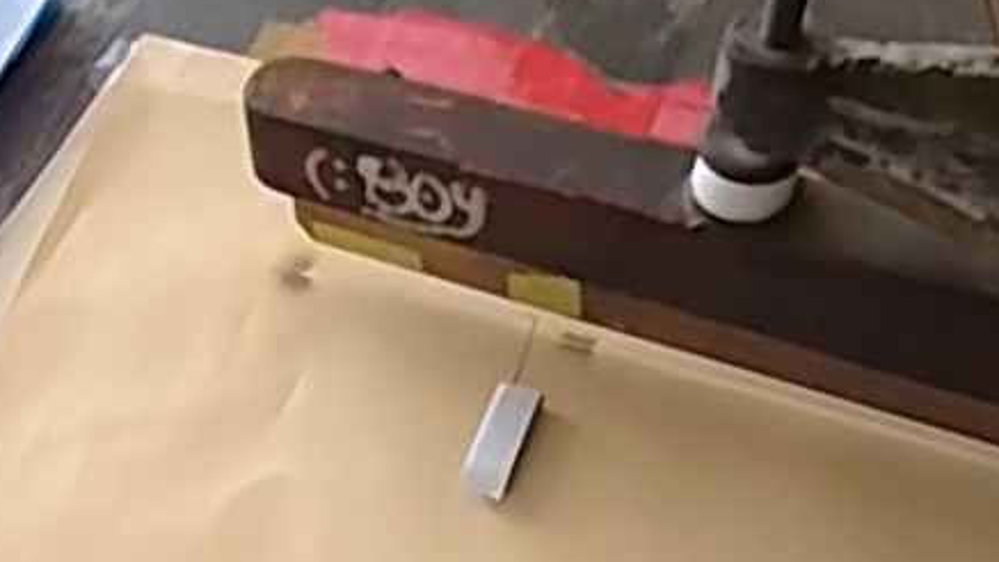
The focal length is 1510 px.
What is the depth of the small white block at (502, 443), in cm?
39.2
